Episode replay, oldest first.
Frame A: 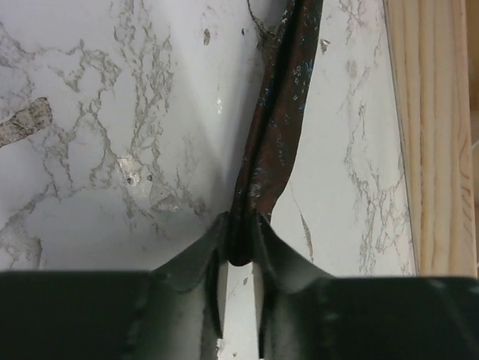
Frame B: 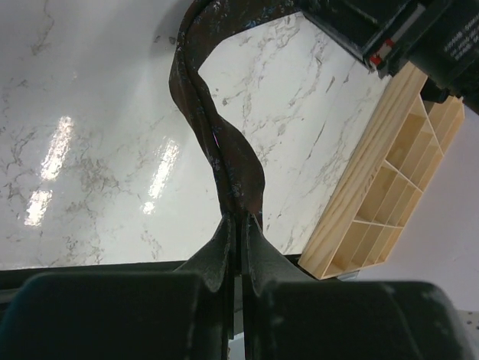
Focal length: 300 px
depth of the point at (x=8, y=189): 17.9 cm
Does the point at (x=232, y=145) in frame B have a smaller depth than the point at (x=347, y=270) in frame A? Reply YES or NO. YES
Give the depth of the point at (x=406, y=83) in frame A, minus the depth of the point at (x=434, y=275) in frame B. -53.4 cm
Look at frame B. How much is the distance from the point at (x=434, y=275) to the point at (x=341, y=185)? 49.2 cm
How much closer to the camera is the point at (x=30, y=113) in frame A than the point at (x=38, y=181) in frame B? 8.5 cm
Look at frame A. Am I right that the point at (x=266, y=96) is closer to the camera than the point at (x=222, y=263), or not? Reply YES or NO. NO
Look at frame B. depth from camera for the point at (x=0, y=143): 16.6 cm
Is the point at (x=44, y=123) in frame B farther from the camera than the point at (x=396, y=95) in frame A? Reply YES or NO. NO
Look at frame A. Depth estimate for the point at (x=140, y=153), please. 12.6 cm
